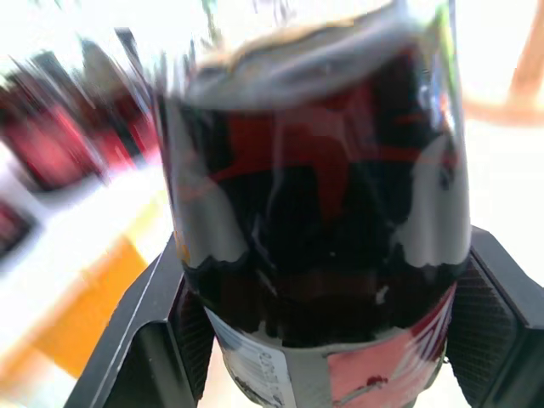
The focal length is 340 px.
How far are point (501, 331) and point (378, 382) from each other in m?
0.023

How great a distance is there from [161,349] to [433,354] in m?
0.050

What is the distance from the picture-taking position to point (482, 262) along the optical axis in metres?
0.065

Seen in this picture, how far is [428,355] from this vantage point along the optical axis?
6.1 cm

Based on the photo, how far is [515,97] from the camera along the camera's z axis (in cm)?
31.4

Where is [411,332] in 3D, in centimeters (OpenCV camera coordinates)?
(2.4, 2.2, 5.5)

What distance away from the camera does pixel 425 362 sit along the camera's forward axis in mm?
61

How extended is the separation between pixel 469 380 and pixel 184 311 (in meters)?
0.055

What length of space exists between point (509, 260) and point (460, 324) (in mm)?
16

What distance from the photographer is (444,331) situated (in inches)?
2.41

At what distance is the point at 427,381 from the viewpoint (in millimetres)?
66

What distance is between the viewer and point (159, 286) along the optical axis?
64 millimetres

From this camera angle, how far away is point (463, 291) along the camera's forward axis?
65 millimetres

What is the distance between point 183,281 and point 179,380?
0.019 meters

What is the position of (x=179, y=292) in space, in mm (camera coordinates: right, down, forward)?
(-17, 17, 62)

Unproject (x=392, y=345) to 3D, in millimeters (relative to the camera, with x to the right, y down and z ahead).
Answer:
(20, 24, 55)

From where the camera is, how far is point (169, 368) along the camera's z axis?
0.200 feet
